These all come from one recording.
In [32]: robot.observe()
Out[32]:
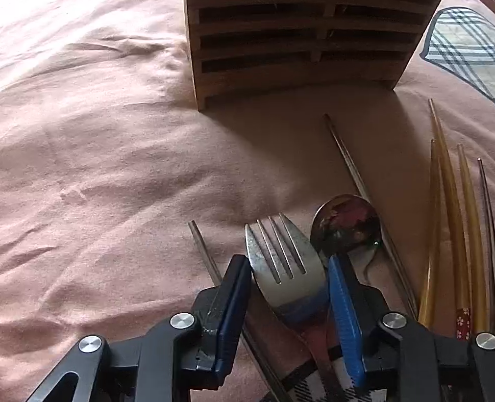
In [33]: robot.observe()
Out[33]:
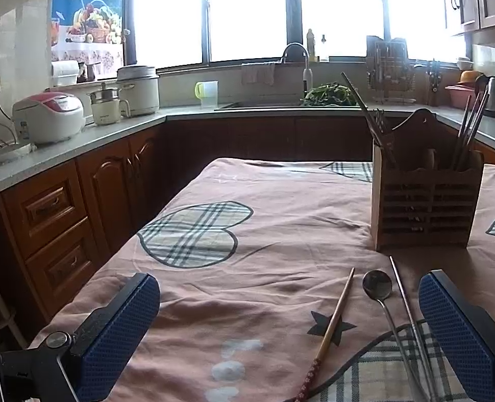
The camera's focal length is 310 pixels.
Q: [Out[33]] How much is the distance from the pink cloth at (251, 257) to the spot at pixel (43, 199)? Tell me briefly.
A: It's about 83.6 centimetres.
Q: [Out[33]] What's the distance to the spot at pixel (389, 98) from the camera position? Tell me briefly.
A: Approximately 166.7 centimetres.
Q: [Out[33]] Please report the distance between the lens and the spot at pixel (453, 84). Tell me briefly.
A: The depth is 157.7 centimetres.
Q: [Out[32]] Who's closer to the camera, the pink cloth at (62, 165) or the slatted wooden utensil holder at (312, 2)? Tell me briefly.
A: The slatted wooden utensil holder is closest.
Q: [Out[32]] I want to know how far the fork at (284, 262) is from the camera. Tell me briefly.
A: The depth is 12.5 centimetres.
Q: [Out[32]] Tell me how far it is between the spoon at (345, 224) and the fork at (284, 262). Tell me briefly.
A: They're about 3.0 centimetres apart.
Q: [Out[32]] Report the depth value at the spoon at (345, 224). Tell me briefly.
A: I'd say 12.6 centimetres.
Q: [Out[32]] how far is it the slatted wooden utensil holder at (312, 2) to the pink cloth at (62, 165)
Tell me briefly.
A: I get 15.2 centimetres.
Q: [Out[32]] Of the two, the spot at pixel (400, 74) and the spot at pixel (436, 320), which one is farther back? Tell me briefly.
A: That would be the spot at pixel (400, 74).
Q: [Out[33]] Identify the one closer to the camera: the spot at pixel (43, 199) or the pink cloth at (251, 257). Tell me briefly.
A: The closer one is the pink cloth at (251, 257).
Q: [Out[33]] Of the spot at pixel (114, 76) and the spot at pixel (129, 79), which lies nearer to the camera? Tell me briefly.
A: That's the spot at pixel (129, 79).
